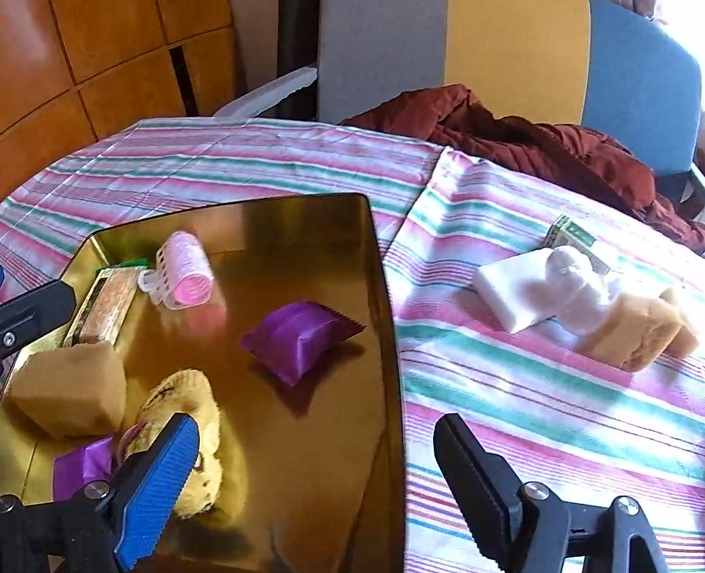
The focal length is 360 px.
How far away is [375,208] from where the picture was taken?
1.176ft

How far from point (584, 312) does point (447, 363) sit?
114 millimetres

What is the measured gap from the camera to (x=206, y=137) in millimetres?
548

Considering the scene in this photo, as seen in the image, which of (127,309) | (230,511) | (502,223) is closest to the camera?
(230,511)

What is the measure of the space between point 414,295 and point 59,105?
1.028 meters

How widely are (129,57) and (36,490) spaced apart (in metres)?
1.164

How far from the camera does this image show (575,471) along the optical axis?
0.175 meters

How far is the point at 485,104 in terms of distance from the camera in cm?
81.1

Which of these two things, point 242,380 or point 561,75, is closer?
point 242,380

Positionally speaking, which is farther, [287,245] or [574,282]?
[287,245]

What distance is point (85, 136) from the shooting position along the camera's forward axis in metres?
0.743

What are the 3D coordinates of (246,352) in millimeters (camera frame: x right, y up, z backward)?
(-76, -47, -246)

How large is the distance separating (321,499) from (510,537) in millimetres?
144

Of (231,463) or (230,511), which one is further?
(231,463)

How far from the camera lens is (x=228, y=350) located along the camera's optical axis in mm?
247

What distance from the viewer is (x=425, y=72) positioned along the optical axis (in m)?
0.828

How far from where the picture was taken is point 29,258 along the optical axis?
35.9 centimetres

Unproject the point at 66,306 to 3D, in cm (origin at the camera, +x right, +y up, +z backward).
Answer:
(-11.3, -0.5, -10.9)

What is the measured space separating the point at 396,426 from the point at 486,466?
8.7cm

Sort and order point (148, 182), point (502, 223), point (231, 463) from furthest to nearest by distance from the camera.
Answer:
point (148, 182) → point (502, 223) → point (231, 463)

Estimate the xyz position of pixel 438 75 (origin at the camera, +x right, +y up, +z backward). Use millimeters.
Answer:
(243, 565, -818)

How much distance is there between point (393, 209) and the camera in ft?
1.167

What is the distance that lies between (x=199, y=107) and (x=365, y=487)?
1.332m
